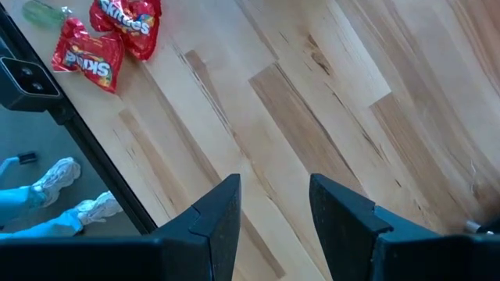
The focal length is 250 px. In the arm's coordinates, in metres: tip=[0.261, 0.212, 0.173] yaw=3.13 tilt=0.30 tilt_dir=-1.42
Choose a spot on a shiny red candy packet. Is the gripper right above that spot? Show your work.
Shiny red candy packet: at (126, 16)
Where the gripper would land: (272, 146)
Gap right in the picture ≈ -0.154 m
Gap up in the picture ≈ 0.137 m
Picture right, in the arm's axes = (cos(yaw), sin(yaw)) = (cos(3.13), sin(3.13)) = (-1.000, 0.012)
Picture up, in the arm's axes = (-sin(yaw), cos(yaw)) = (-0.012, -1.000)
Move = gap right × picture right + gap up × picture up = -0.154 × (-1.000, 0.012) + 0.137 × (-0.012, -1.000) = (0.152, -0.139) m
Target = tip + move = (0.261, 0.212) + (0.152, -0.139) = (0.413, 0.073) m
Length of the move = √(0.152² + (-0.139)²) = 0.206 m
Lined up (within 0.02 m)? 0.206 ≥ 0.02, so no
